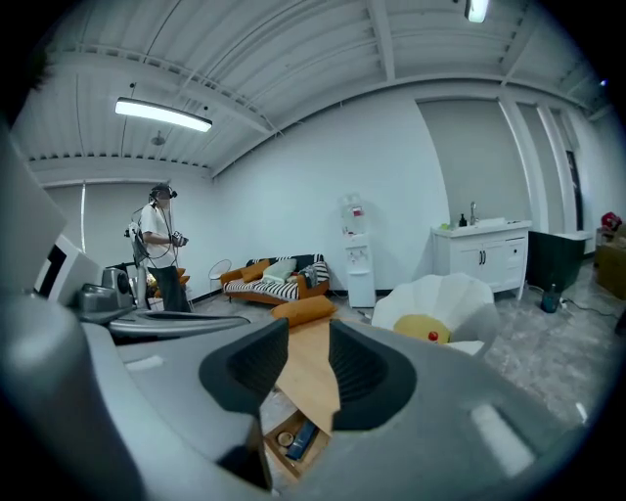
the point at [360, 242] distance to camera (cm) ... 150
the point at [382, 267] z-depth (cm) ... 171
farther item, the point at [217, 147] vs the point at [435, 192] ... point at [217, 147]
